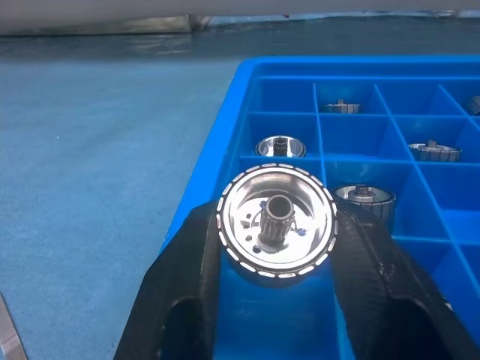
Question: How wide should I open the fingers to get around the metal roller at 277,211 in millimeters? A rough figure will do.
Answer: 37

